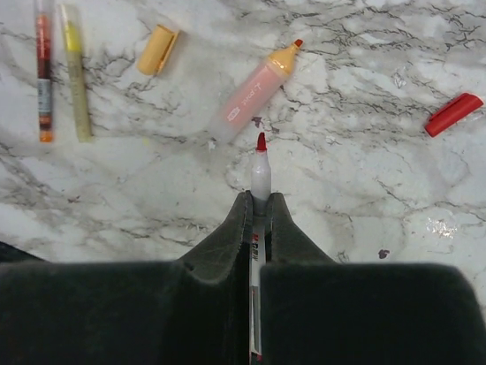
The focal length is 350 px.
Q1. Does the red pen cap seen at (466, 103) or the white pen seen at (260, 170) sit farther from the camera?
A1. red pen cap

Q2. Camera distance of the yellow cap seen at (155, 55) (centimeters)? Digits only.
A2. 28

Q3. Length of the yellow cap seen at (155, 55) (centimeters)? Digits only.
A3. 4

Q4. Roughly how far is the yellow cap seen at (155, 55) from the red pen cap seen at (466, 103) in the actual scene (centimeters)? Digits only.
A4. 24

